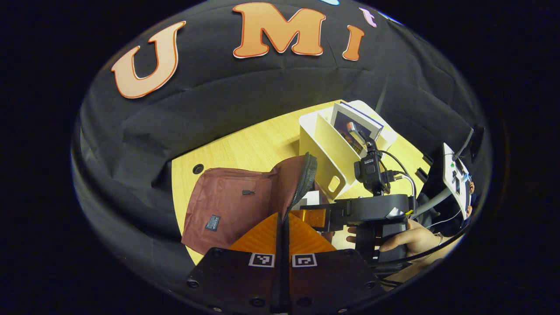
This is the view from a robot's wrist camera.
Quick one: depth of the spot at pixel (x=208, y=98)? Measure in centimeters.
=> Approximately 39.6 cm.
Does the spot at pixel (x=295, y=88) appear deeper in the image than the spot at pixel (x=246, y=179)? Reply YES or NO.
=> YES.
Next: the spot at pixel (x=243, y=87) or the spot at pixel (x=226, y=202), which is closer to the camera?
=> The spot at pixel (x=226, y=202).
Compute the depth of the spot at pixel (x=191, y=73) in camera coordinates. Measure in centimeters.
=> Approximately 27.8 cm.
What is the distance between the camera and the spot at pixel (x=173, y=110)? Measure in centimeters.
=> Approximately 35.5 cm.
